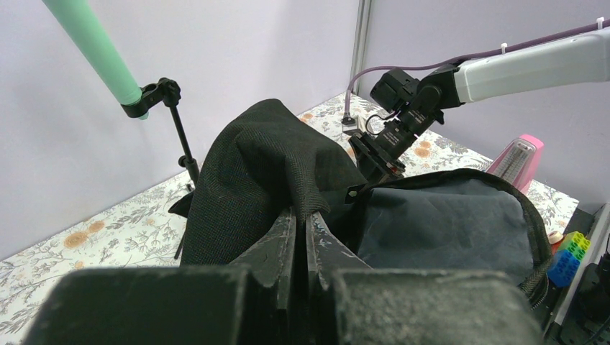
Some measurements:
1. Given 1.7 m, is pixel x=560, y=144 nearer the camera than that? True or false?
True.
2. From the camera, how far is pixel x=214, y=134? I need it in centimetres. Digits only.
75.9
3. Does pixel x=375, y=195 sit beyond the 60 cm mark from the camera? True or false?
False.
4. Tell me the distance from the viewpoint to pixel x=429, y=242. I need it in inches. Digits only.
11.8
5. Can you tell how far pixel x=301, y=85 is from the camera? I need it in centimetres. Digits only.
88.7
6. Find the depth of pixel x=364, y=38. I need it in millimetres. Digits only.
945
